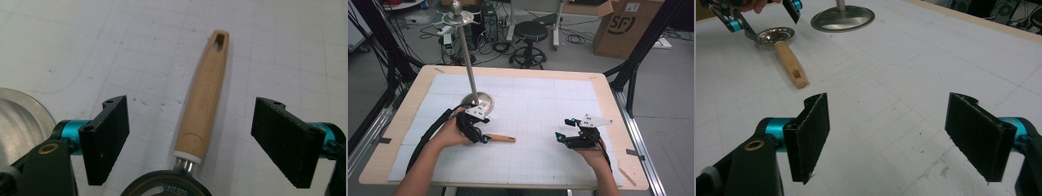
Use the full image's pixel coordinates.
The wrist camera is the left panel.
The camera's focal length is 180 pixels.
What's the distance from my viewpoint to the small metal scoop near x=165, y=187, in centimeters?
I'd estimate 12 cm.
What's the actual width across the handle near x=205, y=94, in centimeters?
About 2 cm.
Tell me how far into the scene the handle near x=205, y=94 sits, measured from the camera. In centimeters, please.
About 14 cm from the camera.
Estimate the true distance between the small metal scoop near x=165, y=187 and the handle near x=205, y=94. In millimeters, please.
My estimate is 72 mm.
